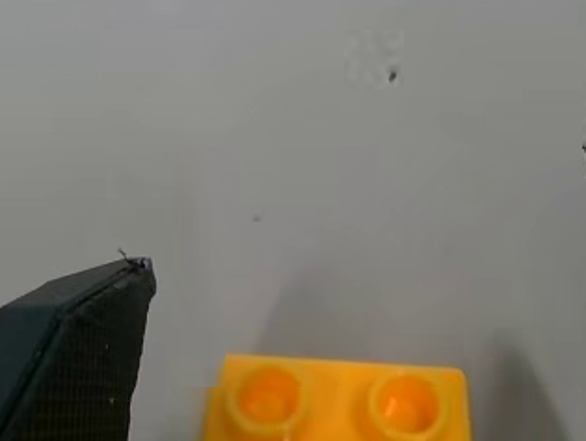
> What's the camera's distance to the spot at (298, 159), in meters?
0.155 m.
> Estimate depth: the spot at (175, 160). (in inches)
6.1 in.
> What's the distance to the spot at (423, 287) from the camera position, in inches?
5.2 in.
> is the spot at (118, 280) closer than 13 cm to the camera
Yes.
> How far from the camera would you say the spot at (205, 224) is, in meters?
0.143 m.
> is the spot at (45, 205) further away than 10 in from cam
No.
